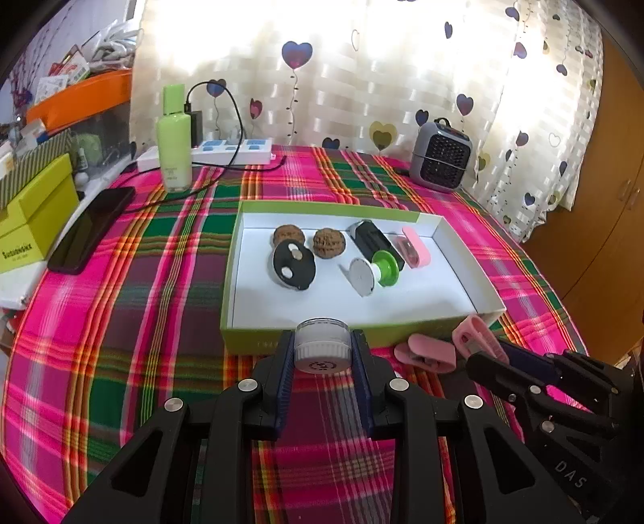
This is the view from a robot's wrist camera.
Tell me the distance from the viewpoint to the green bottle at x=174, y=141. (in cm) About 24.2 cm.
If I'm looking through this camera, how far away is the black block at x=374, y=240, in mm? Approximately 239 mm.
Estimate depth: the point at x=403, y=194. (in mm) About 392 mm.
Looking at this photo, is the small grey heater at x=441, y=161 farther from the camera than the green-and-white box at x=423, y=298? yep
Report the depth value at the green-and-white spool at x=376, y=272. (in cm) Approximately 20.2 cm.
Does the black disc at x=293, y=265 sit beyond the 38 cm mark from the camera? nope
